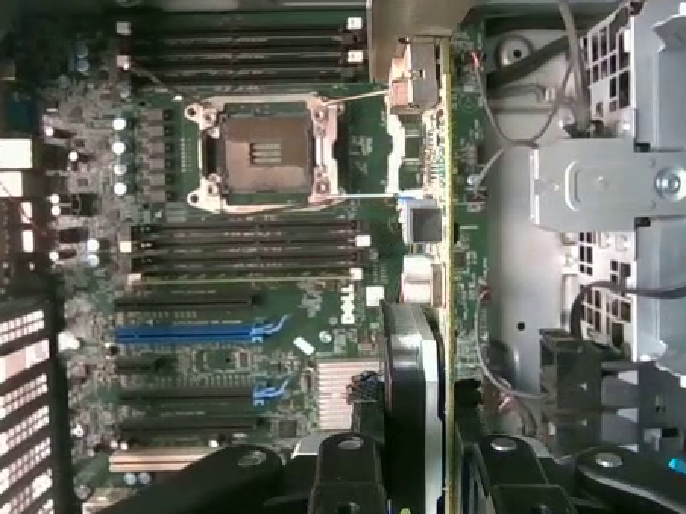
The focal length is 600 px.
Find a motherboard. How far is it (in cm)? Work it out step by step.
Pixel: (243, 194)
Edge pixels: (47, 268), (485, 235)
Apparent size = √((485 - 47)² + (268 - 235)²) = 439 px
Real size ≈ 28.7 cm
Depth = focal length · real size / apparent size = 600 · 28.7 / 439 = 39.2 cm
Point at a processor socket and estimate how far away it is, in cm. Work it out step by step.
Pixel: (264, 149)
Edge pixels: (199, 154), (333, 154)
Apparent size = 333 - 199 = 134 px
Real size ≈ 8.6 cm
Depth = focal length · real size / apparent size = 600 · 8.6 / 134 = 38.5 cm
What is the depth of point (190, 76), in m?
0.384
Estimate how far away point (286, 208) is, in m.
0.387
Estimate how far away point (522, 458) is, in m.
0.103
